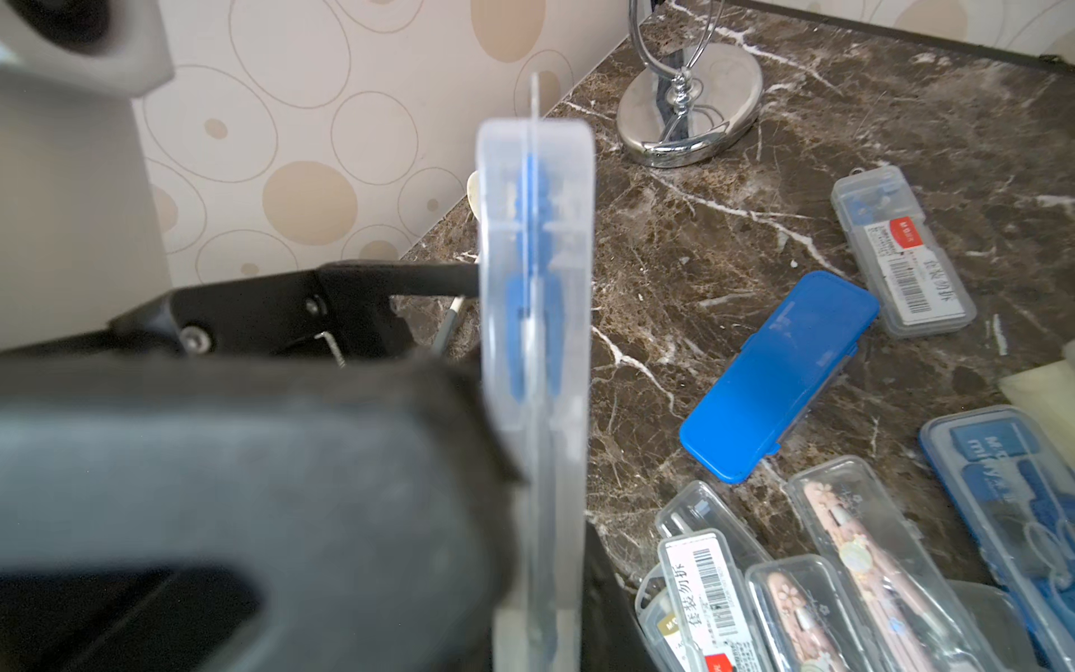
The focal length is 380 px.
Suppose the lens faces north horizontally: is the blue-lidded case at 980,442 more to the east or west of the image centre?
East

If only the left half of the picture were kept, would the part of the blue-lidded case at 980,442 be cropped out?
Yes

